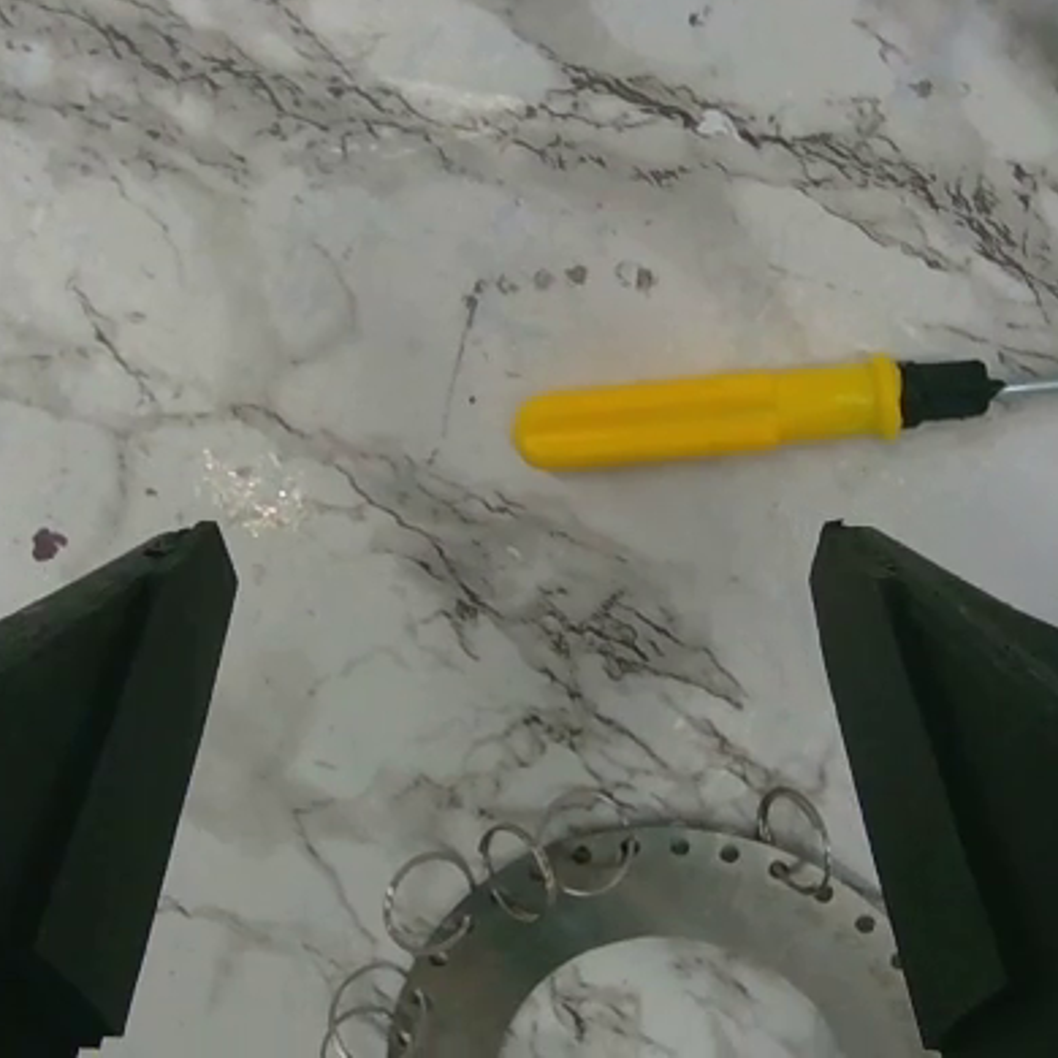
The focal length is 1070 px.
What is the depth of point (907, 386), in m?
0.219
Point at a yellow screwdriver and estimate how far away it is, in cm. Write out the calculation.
Location: (750, 408)
Edge pixels: (866, 360), (874, 435)
Span in the image = √((874 - 866)² + (435 - 360)²) = 75 px
True span ≈ 1.6 cm
Distance = focal length · true span / span in the image = 1070 · 1.6 / 75 = 22.8 cm
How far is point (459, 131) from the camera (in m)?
0.240
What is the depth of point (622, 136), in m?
0.237
